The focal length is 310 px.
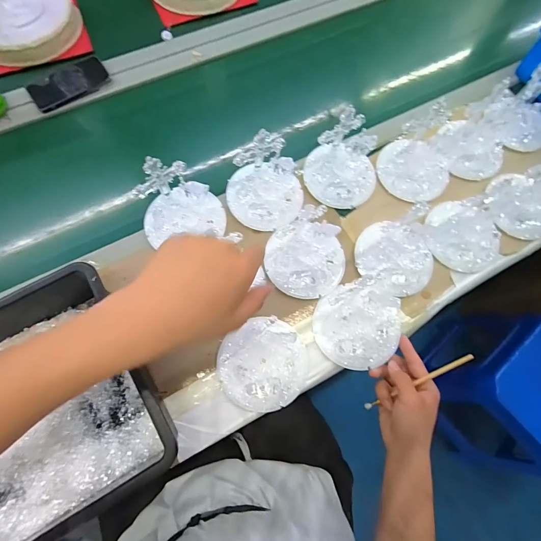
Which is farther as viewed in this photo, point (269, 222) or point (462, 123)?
point (462, 123)

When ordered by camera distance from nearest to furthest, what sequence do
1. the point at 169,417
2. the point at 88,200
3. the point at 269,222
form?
the point at 169,417 → the point at 269,222 → the point at 88,200

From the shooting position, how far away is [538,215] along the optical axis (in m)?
0.542

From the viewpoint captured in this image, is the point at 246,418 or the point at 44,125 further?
the point at 44,125

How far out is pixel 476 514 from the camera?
3.427 ft

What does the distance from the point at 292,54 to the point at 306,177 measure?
0.318 metres

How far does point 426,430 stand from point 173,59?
0.797 metres

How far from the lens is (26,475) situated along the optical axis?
0.394 metres

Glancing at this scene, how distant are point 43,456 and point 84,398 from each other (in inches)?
3.04

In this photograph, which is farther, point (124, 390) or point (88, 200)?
point (88, 200)

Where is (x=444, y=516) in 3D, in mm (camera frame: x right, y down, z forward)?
(623, 879, 1109)

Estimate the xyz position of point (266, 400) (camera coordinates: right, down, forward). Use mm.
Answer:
(-5, 182, 436)

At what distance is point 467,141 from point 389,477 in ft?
1.961

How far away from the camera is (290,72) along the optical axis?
0.700 meters

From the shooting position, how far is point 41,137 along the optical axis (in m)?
0.590

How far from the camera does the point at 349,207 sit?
55.5 centimetres

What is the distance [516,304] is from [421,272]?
2.586 feet

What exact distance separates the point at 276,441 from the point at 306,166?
1.638ft

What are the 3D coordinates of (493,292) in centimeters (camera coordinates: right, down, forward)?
(80.4, 7.8, 112.0)

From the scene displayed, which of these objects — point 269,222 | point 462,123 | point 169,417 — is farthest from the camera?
point 462,123

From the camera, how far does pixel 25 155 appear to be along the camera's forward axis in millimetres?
588

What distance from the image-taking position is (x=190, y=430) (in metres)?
0.429

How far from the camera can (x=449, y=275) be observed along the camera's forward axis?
52.6cm
